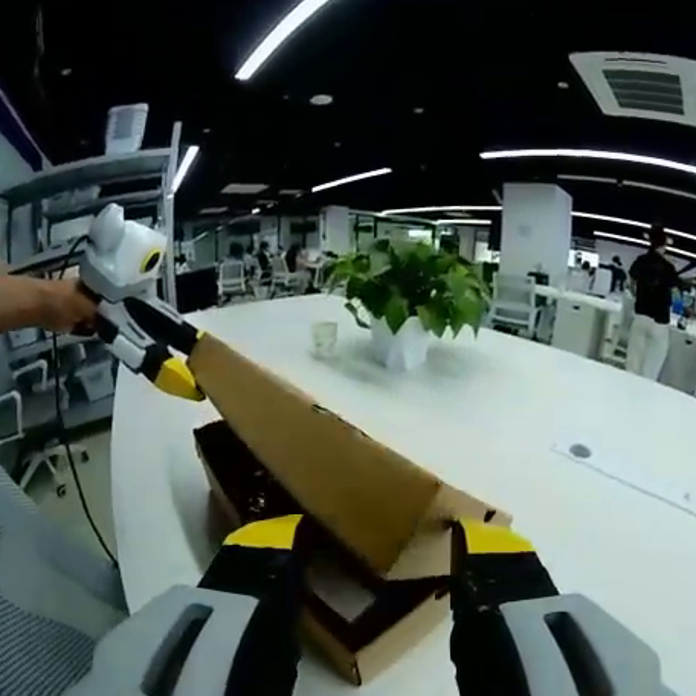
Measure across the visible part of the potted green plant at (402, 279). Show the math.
Actual size ≈ 22.4 cm
Edges: (382, 240), (432, 333)
Size in pixels = sqrt((432 - 382)^2 + (333 - 240)^2) = 106 px
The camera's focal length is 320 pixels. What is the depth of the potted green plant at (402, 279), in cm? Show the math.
Depth = focal length * actual size / size in pixels = 320 * 22.4 / 106 = 67.6 cm
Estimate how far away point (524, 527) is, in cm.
30.4
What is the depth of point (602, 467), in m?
0.388
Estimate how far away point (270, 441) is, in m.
0.149
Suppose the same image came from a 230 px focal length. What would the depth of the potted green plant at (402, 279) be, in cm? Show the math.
Depth = focal length * actual size / size in pixels = 230 * 22.4 / 106 = 48.6 cm
